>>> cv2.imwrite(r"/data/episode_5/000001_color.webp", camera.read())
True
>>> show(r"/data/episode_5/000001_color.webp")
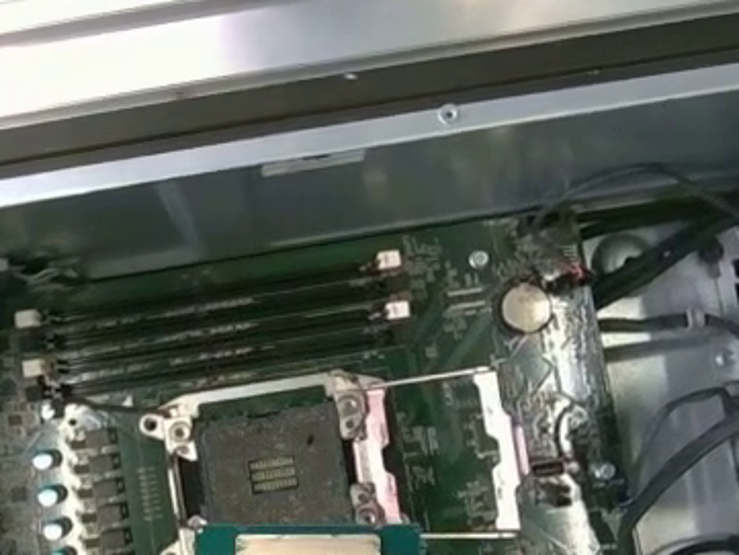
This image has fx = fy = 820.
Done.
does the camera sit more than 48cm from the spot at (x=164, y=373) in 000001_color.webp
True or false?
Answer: false
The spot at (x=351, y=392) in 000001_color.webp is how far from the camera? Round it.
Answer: 33cm
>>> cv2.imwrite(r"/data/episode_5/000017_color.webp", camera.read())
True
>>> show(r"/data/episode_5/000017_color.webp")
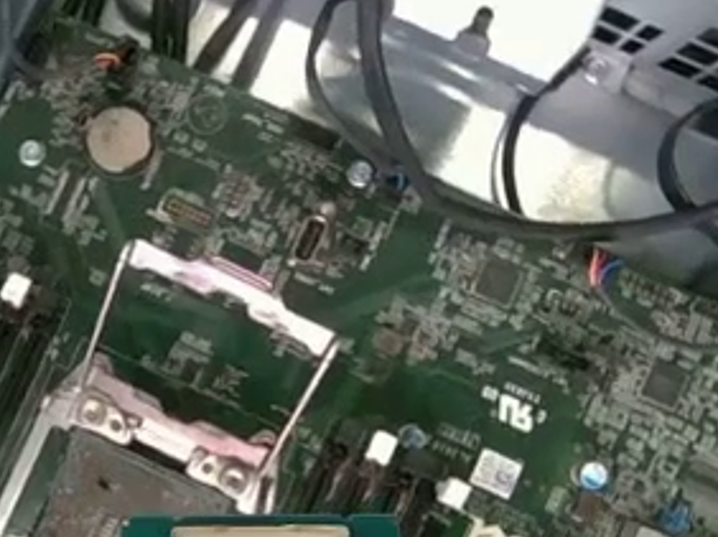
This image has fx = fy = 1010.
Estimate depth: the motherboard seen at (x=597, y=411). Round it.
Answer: 32cm
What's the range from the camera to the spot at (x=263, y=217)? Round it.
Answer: 31cm
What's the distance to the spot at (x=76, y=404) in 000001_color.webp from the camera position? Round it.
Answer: 32cm
